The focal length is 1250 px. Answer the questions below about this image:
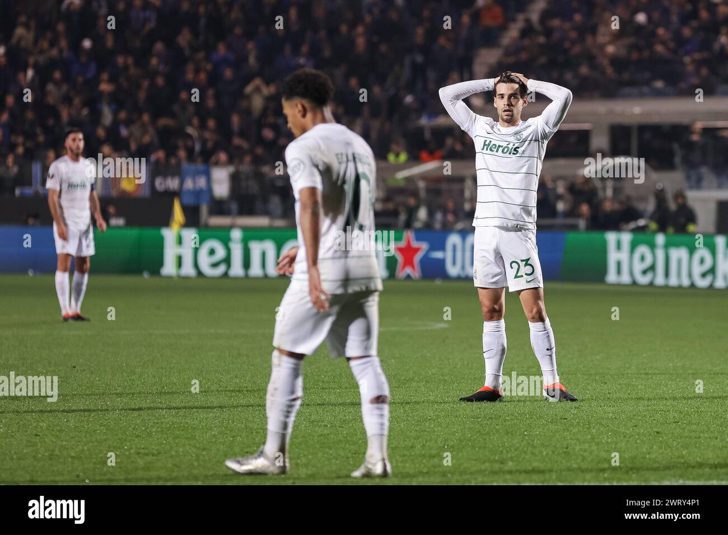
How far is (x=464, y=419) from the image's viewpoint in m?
7.99

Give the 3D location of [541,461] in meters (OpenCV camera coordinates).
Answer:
(0.93, 1.01, 6.53)

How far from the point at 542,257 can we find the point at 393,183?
3818 mm

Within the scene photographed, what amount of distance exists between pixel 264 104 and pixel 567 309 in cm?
1280

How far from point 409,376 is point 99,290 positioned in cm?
1124

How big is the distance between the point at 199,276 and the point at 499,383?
15.3 meters

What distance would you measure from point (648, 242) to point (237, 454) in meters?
16.0

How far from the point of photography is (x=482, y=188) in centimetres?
888

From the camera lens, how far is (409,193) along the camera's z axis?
80.9ft

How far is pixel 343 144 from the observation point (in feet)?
19.2

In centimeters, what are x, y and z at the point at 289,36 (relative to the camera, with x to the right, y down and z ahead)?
(-181, -564, 3064)

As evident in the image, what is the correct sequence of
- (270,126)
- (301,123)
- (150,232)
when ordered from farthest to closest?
(270,126) → (150,232) → (301,123)

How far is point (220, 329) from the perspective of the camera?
47.5 ft

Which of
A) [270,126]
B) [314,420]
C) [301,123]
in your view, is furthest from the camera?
[270,126]

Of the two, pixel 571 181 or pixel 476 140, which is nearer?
pixel 476 140

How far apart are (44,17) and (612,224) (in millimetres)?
15979

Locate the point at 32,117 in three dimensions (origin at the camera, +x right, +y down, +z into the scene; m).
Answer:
(-7.67, -3.47, 29.06)

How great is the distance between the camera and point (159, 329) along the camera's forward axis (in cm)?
1424

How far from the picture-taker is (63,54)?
30297mm

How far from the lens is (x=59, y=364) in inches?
431

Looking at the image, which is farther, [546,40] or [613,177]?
[546,40]

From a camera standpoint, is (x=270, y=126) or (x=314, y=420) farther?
(x=270, y=126)
